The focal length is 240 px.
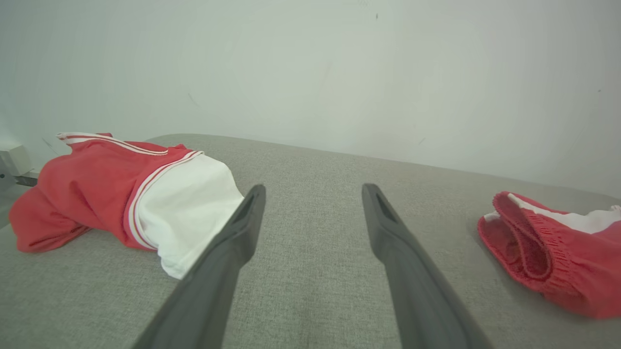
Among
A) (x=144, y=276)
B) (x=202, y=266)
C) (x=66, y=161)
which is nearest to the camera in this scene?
(x=202, y=266)

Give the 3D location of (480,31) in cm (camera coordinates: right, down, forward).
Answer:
(35.3, -32.2, 47.8)

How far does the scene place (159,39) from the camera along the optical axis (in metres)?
0.51

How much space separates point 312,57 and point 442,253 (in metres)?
0.47

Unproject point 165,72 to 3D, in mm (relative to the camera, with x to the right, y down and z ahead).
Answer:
(-347, -263, 542)

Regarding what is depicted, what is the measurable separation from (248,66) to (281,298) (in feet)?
1.68

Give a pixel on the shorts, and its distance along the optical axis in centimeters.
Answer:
(538, 251), 21.4 centimeters

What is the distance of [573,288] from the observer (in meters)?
0.18

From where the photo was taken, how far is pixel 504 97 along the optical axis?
1.761 ft

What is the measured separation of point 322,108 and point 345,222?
0.38 m

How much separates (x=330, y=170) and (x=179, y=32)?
1.540 feet

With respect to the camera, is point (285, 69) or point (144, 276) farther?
point (285, 69)

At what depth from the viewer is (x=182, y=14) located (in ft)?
1.59

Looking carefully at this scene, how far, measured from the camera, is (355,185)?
0.33 m

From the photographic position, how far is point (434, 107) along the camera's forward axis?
1.822 feet

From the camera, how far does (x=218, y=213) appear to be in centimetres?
23.3

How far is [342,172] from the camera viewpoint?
1.189 feet

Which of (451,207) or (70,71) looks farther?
(70,71)
